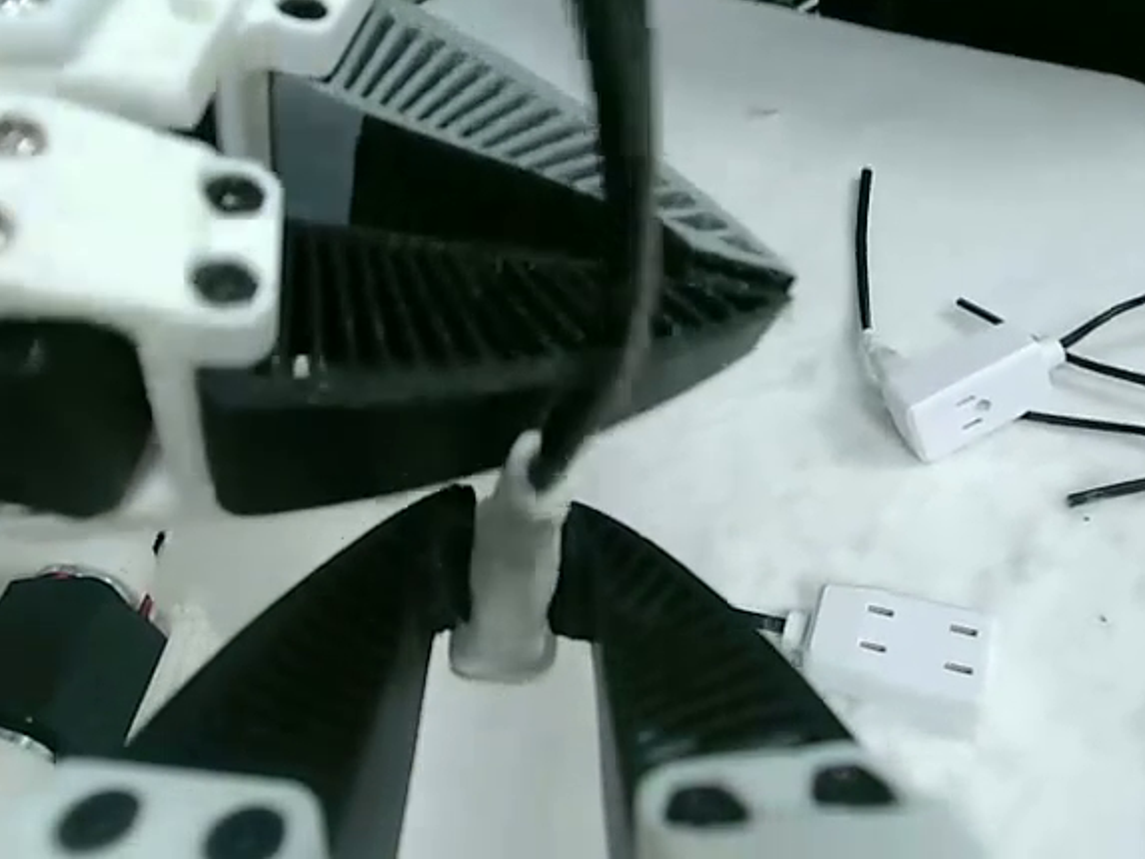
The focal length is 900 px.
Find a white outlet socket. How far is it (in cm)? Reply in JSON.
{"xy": [896, 650], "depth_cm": 26.4}
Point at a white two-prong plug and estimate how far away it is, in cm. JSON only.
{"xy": [506, 570], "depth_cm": 11.8}
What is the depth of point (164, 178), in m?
0.074
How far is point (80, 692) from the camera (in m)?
0.258
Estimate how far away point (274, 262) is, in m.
0.073
